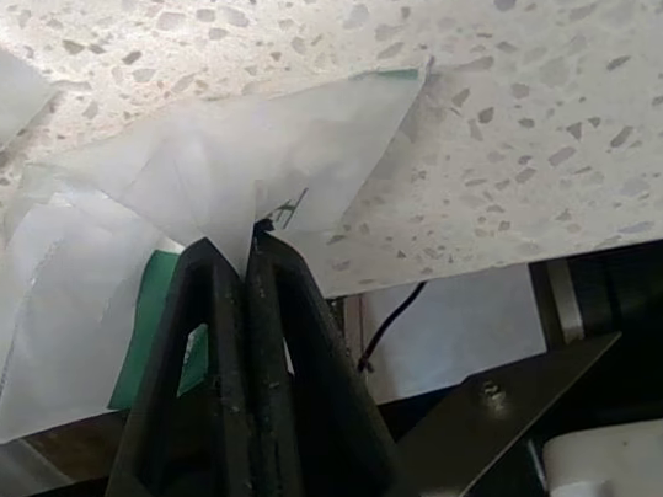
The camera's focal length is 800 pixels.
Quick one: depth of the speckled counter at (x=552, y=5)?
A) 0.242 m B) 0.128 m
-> B)
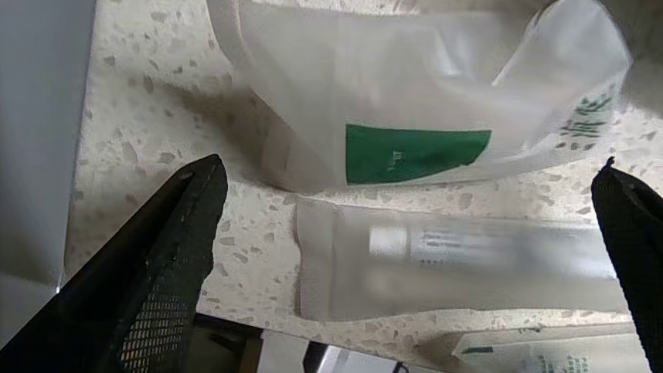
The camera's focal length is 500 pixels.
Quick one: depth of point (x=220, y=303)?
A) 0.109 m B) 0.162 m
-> B)
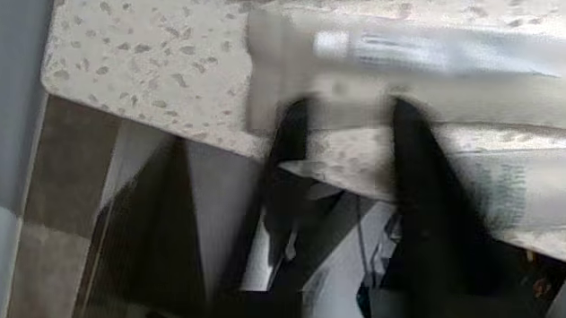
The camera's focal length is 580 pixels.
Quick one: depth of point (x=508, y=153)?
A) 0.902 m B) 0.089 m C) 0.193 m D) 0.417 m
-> C)
